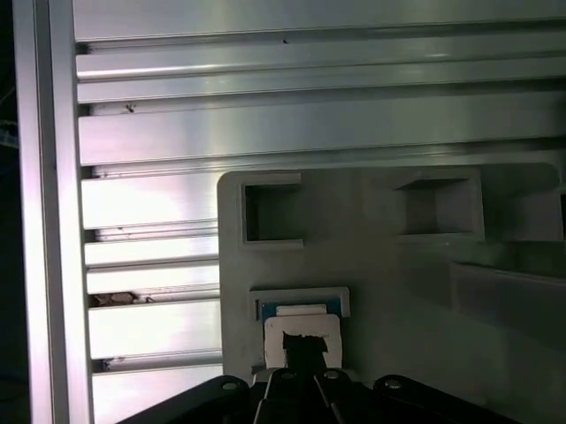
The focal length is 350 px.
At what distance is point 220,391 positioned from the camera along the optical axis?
10.4 centimetres

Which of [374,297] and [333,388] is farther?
[374,297]

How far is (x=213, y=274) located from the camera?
0.216 m

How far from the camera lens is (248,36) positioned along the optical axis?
22.5 cm

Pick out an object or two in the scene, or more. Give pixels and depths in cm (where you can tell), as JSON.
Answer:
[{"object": "ribbed aluminium table", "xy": [266, 106], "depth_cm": 22.2}, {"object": "cpu", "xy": [301, 329]}]

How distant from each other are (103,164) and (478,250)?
9.46 inches

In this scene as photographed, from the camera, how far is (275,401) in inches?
3.84

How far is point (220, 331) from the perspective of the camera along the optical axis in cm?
21.4

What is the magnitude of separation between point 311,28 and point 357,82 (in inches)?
1.81

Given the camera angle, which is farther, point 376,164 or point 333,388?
point 376,164

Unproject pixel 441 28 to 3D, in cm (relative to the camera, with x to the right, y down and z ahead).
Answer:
(10.6, -12.5, 22.9)

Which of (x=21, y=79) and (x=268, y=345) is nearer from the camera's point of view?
(x=268, y=345)

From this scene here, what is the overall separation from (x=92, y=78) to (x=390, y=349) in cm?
25.2

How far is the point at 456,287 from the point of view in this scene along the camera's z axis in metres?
0.213

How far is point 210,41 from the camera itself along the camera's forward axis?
0.736 ft

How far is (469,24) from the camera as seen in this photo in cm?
22.9

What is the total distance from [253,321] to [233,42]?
176mm

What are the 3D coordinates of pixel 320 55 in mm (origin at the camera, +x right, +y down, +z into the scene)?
(25, -105, 225)
